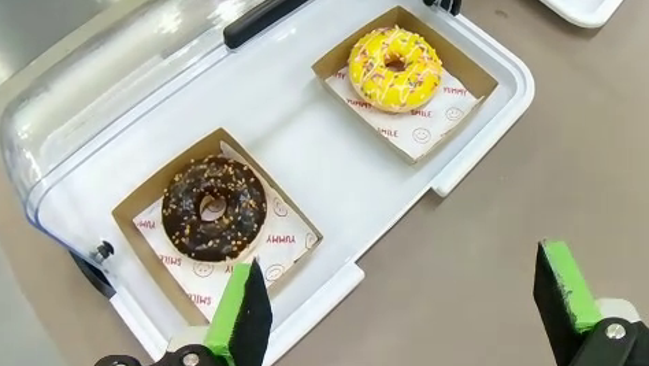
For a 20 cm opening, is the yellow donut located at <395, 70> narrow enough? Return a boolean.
True
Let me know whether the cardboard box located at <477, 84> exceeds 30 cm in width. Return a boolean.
False
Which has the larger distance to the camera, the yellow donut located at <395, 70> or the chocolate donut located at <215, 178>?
yellow donut
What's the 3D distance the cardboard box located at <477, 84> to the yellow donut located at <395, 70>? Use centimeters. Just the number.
8.7
